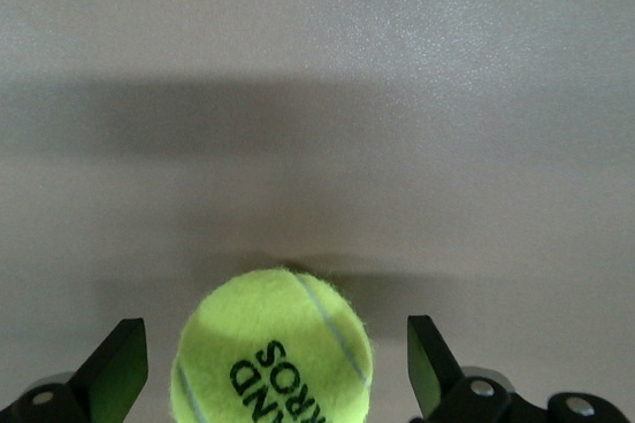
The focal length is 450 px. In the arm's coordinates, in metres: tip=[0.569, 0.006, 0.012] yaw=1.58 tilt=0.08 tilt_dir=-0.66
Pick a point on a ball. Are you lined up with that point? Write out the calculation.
Ball: at (272, 355)
Going straight down, the gripper lands at: (277, 325)
Error right in the picture ≈ 0.002 m
Error up in the picture ≈ 0.010 m (measured parallel to the ground, though from here the point appears below the landing spot)
Picture right, in the arm's axes = (cos(yaw), sin(yaw)) = (cos(1.58), sin(1.58)) = (-0.009, 1.000)
Picture up, in the arm's axes = (-sin(yaw), cos(yaw)) = (-1.000, -0.009)
Move = error right × picture right + error up × picture up = 0.002 × (-0.009, 1.000) + 0.010 × (-1.000, -0.009) = (-0.010, 0.002) m
Target = tip + move = (0.569, 0.006) + (-0.010, 0.002) = (0.559, 0.008) m
Distance to move = √((-0.010)² + 0.002²) = 0.010 m
Lined up (within 0.02 m)? 0.010 < 0.02, so yes
